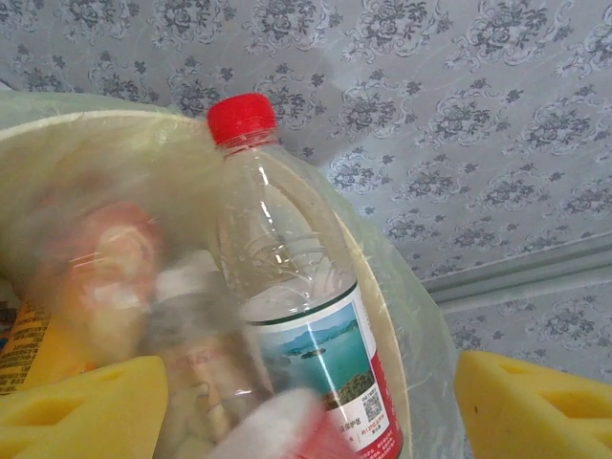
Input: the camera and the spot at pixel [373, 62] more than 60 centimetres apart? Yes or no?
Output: No
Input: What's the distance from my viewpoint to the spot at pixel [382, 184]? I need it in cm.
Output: 43.6 centimetres
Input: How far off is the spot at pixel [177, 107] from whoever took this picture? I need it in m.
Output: 0.393 metres
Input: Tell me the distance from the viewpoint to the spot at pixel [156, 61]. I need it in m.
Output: 0.355 metres
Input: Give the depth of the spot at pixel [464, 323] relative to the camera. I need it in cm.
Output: 53.2 centimetres
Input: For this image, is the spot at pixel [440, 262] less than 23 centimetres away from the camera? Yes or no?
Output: No
